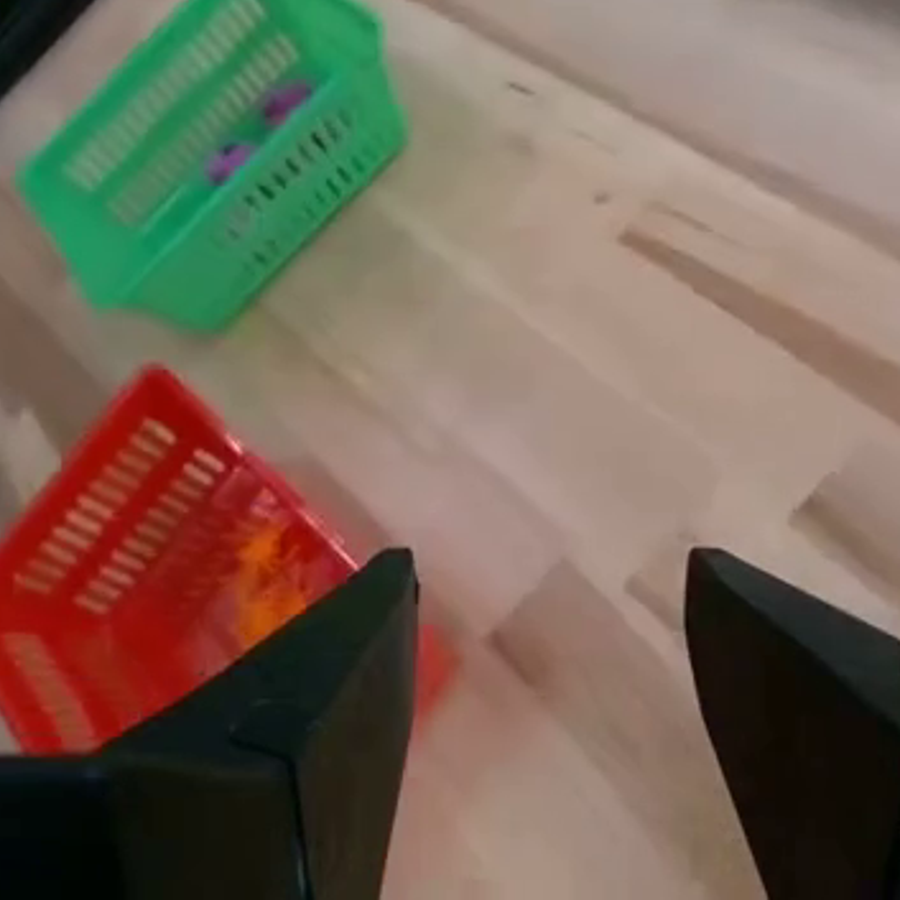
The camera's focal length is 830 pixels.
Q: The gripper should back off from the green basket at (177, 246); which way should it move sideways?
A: right
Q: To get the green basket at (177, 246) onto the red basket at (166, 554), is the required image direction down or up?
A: down
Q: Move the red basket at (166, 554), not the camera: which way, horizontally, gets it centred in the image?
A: right
